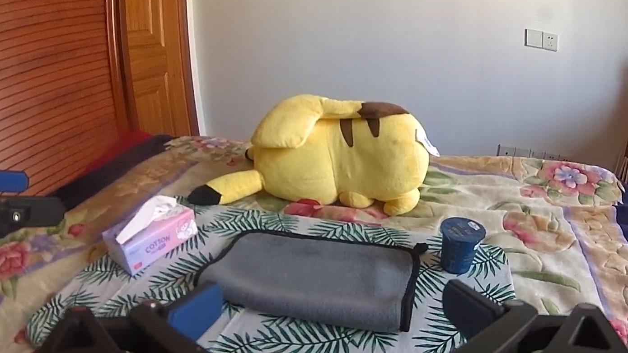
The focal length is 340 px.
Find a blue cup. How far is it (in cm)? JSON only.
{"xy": [460, 245], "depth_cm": 43.8}
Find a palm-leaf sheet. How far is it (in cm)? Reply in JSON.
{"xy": [313, 341], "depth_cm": 36.2}
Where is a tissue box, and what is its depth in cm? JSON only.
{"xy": [151, 240], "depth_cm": 47.4}
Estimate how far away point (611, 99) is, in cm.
115.8
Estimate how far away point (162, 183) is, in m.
0.763
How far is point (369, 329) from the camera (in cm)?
37.4
